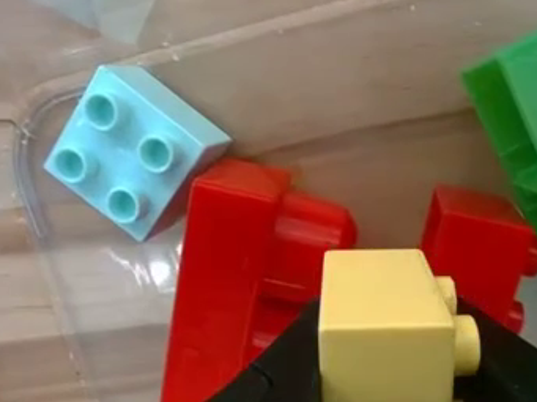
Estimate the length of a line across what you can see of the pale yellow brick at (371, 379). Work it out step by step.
Actual size ≈ 1.9 cm
Edge pixels: (320, 379), (454, 379)
Size in pixels = 454 − 320 = 134 px
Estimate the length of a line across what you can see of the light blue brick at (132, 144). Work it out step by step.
Actual size ≈ 3.6 cm
Edge pixels: (87, 202), (173, 93)
Size in pixels = √((173 − 87)² + (202 − 93)²) = 139 px
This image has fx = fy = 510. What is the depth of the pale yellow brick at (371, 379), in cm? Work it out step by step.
Distance from the camera = focal length × actual size / size in pixels = 510 × 1.9 / 134 = 7.2 cm
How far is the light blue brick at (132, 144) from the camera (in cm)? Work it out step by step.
Distance from the camera = focal length × actual size / size in pixels = 510 × 3.6 / 139 = 13.2 cm
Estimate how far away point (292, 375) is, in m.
0.071
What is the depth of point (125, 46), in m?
0.142
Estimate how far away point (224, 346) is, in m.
0.122
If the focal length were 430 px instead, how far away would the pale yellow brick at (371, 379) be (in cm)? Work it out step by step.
Distance from the camera = focal length × actual size / size in pixels = 430 × 1.9 / 134 = 6.1 cm
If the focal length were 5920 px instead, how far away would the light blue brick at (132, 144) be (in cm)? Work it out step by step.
Distance from the camera = focal length × actual size / size in pixels = 5920 × 3.6 / 139 = 153.3 cm
